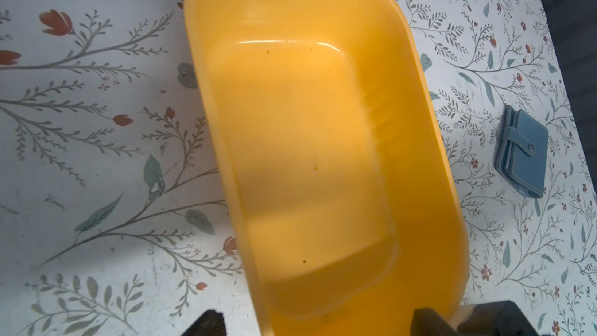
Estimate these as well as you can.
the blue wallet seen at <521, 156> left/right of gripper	Right
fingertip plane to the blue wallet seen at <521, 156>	10 inches
